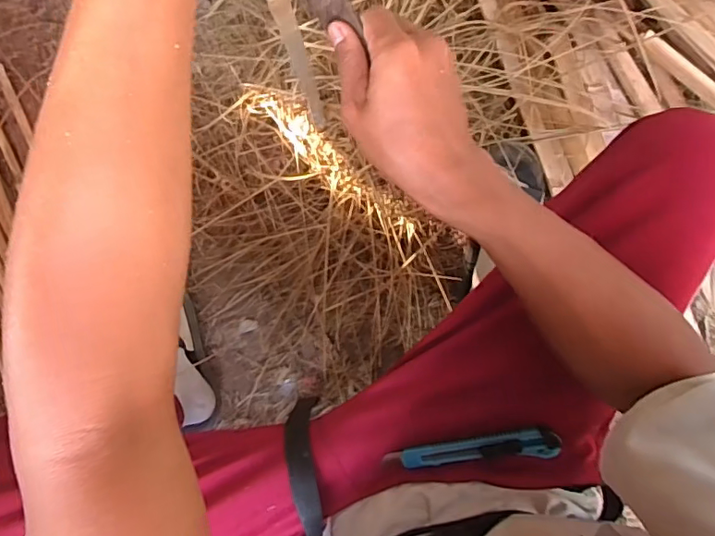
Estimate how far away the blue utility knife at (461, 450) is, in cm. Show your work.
Edge pixels: (385, 455), (561, 441)
Physical size across the line of sight ≈ 16.2 cm
Apparent size = √((561 − 385)² + (455 − 441)²) = 177 px
Focal length ≈ 530 px
Depth = focal length × physical size ÷ apparent size = 530 × 16.2 ÷ 177 = 48.5 cm
